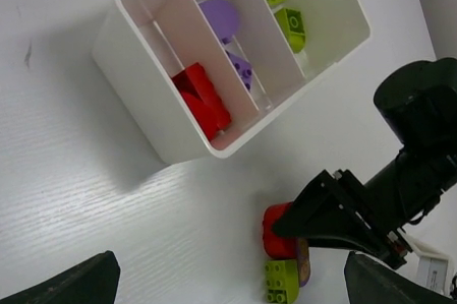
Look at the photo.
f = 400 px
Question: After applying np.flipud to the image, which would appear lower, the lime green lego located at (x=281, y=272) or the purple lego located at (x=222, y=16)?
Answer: The purple lego

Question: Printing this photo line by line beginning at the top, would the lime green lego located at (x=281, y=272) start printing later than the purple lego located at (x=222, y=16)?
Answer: Yes

